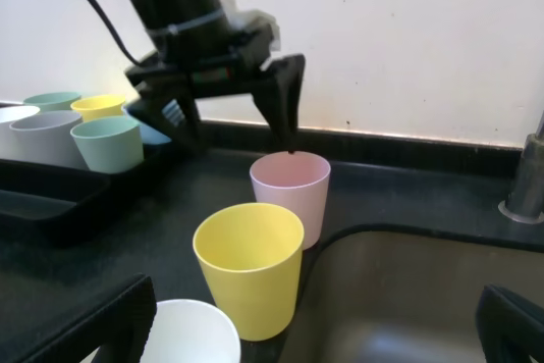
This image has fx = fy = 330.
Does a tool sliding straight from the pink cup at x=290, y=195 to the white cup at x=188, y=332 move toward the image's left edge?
Yes.
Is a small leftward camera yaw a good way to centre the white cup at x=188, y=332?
Yes.
